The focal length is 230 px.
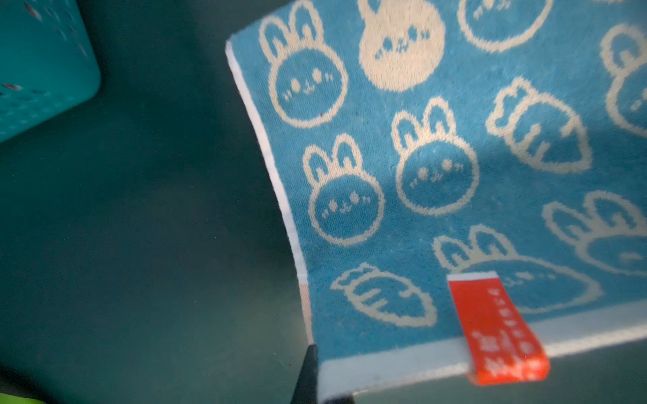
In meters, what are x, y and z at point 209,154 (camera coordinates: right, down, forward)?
(-0.081, -0.044, 0.168)

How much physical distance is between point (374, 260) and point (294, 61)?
5.12 inches

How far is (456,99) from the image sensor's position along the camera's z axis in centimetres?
13.5

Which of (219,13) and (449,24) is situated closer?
(449,24)

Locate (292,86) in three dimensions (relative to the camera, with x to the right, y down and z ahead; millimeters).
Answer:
(-17, -80, 147)

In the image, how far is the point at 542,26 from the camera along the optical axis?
12.3 cm

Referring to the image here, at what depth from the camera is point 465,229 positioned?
0.135 m

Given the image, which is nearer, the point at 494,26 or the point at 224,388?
the point at 494,26

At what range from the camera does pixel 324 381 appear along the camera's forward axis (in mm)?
75

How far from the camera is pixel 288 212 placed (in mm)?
159

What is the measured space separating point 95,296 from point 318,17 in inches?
10.40

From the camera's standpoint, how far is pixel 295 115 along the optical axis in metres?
0.149

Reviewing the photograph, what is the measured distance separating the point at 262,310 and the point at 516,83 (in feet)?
0.703

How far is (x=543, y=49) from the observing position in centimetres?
12.5

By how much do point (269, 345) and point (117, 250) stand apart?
14.4cm

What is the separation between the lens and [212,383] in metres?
0.186
